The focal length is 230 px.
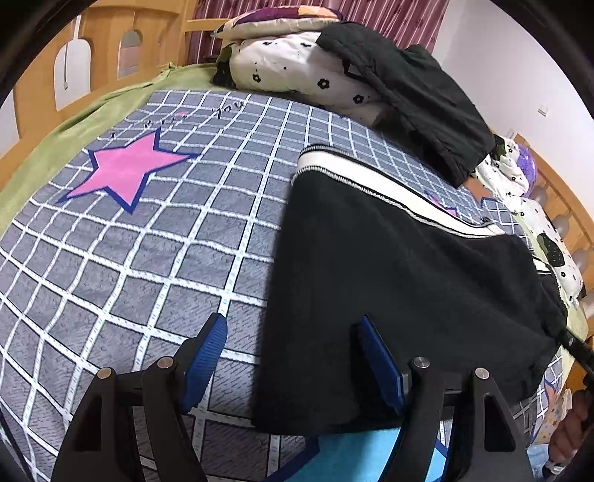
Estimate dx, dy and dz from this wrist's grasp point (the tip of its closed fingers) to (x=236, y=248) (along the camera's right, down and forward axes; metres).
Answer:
(-0.043, -0.042, 0.039)

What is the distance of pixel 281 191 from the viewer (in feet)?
0.752

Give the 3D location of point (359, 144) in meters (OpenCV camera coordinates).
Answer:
(0.123, -0.209, 0.374)

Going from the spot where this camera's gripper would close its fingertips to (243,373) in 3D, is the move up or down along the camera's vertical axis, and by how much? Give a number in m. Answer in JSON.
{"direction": "down", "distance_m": 0.030}

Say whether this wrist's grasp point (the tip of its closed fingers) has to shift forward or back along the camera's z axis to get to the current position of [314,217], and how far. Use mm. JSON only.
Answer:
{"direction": "forward", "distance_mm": 31}

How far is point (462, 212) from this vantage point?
340mm

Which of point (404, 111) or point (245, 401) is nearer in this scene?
point (245, 401)

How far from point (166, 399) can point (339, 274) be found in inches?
4.55

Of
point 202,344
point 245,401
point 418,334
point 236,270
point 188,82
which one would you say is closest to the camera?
point 202,344

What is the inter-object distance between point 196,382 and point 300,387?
5.2 centimetres

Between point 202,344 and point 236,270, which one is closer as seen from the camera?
point 202,344

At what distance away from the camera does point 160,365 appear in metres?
0.066

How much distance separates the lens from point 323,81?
0.394 metres

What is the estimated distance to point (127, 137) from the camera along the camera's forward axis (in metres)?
0.238

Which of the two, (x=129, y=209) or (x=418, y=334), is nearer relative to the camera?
(x=418, y=334)

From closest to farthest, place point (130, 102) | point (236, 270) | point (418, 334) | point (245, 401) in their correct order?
point (245, 401), point (418, 334), point (236, 270), point (130, 102)

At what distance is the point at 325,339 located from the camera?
0.377ft

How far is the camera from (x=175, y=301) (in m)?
0.131

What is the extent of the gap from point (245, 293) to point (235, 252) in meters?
0.035

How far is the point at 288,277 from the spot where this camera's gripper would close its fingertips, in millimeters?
24

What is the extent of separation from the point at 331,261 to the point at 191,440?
0.448 feet

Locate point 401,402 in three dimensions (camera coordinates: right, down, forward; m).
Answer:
(0.037, 0.050, 0.061)

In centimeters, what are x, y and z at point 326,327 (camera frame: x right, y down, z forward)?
(1.8, 3.8, 11.9)

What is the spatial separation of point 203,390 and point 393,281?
132mm

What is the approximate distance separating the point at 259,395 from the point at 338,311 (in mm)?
64

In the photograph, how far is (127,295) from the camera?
0.402 feet

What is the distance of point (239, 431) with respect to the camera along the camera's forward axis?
0.093 meters
